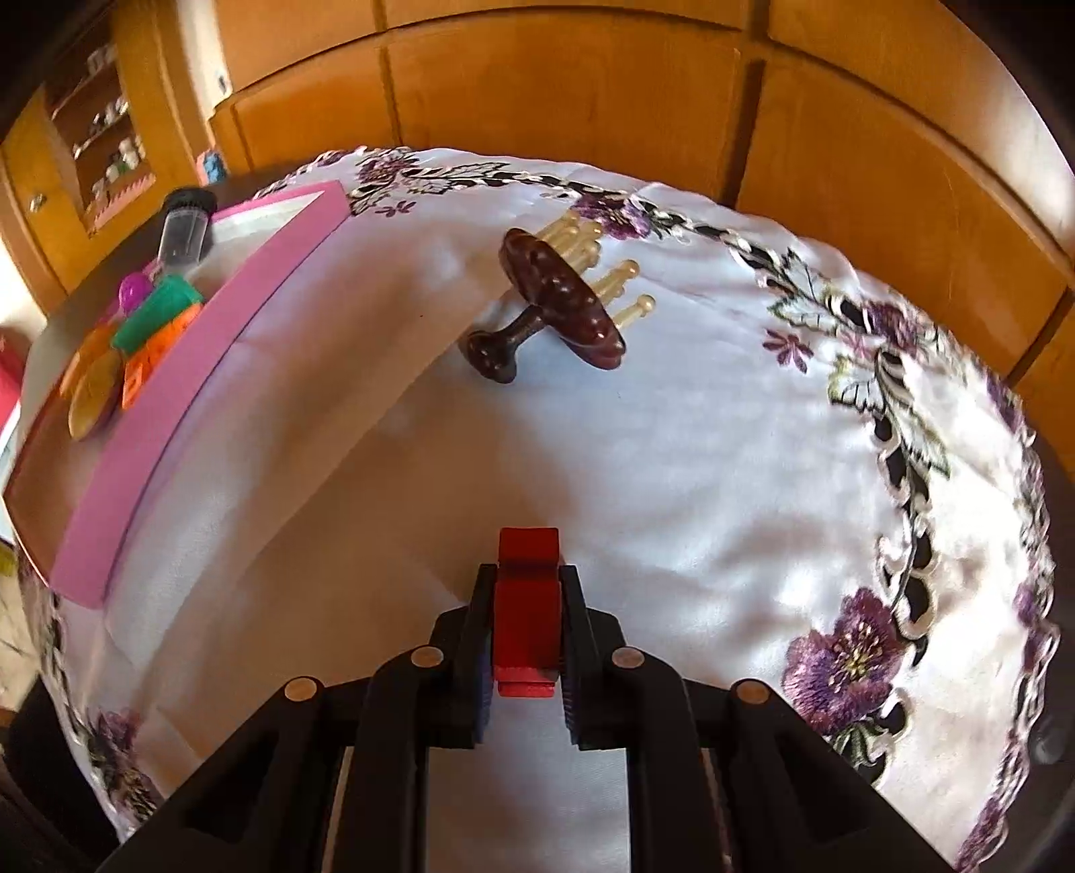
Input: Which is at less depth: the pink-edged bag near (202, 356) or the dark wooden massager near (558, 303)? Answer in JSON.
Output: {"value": "dark wooden massager"}
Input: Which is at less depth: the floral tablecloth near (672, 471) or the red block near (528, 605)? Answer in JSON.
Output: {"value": "red block"}
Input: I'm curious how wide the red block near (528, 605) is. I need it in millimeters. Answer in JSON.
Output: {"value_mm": 16}
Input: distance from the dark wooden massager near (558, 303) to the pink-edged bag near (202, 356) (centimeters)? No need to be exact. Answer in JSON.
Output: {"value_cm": 17}
